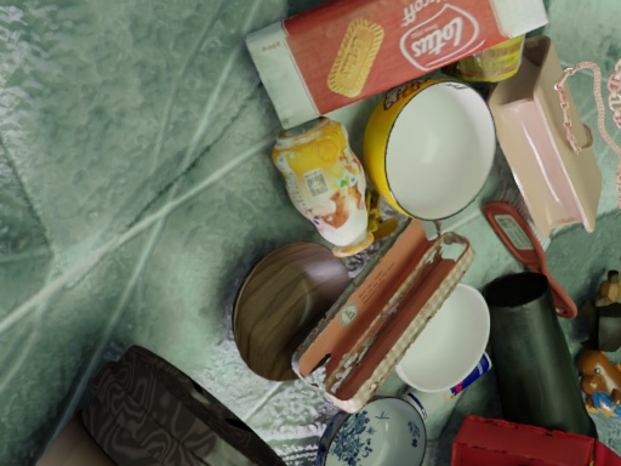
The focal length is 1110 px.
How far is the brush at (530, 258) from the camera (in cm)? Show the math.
Edge pixels: (494, 199), (570, 319)
True span across the line of sight ≈ 13.8 cm
Span in the image = √((570 − 494)² + (319 − 199)²) = 142 px
Depth = focal length × true span ÷ span in the image = 1110 × 13.8 ÷ 142 = 107.9 cm
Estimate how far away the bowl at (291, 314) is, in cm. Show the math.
Edge pixels: (320, 243), (249, 368)
True span across the line of sight ≈ 11.9 cm
Span in the image = √((320 − 249)² + (368 − 243)²) = 144 px
Depth = focal length × true span ÷ span in the image = 1110 × 11.9 ÷ 144 = 91.7 cm
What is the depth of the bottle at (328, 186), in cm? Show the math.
Edge pixels: (298, 125), (359, 253)
True span across the line of sight ≈ 11.2 cm
Span in the image = √((359 − 298)² + (253 − 125)²) = 142 px
Depth = focal length × true span ÷ span in the image = 1110 × 11.2 ÷ 142 = 87.5 cm
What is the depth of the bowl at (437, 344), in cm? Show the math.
Edge pixels: (482, 294), (410, 387)
True span across the line of sight ≈ 10.6 cm
Span in the image = √((482 − 410)² + (387 − 294)²) = 118 px
Depth = focal length × true span ÷ span in the image = 1110 × 10.6 ÷ 118 = 99.7 cm
